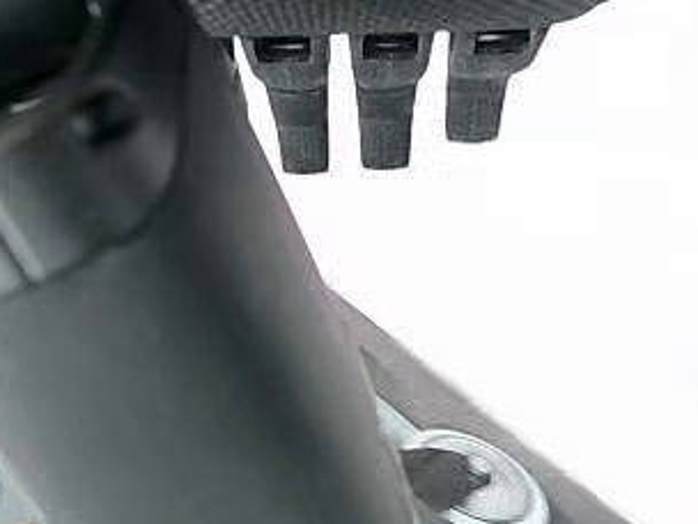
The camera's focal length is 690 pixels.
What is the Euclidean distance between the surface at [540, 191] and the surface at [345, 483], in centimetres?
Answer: Roughly 60.6 centimeters.
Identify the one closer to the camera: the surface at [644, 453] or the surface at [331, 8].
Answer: The surface at [331, 8] is closest.
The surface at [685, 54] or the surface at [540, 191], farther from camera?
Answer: I think the surface at [540, 191].
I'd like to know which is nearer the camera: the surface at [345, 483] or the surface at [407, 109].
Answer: The surface at [345, 483].
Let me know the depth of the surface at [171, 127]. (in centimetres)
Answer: Around 5.7 centimeters.
